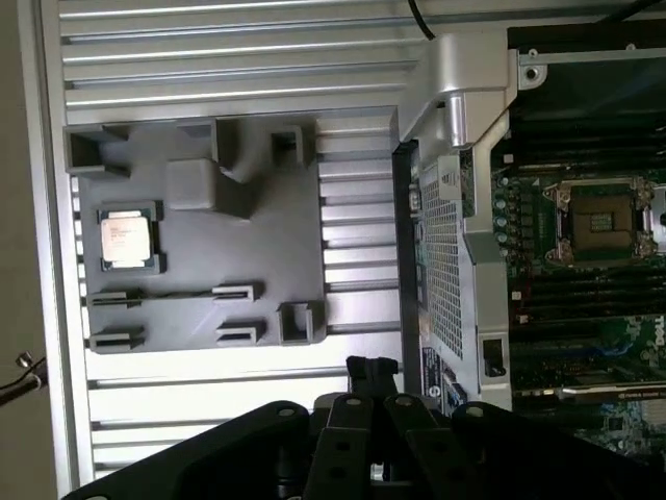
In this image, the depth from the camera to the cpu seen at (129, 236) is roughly 35.4 cm.
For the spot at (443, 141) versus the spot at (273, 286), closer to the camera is the spot at (443, 141).
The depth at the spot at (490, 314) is 20.8 cm.
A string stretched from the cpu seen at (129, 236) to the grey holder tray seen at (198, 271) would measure 6.5 cm.
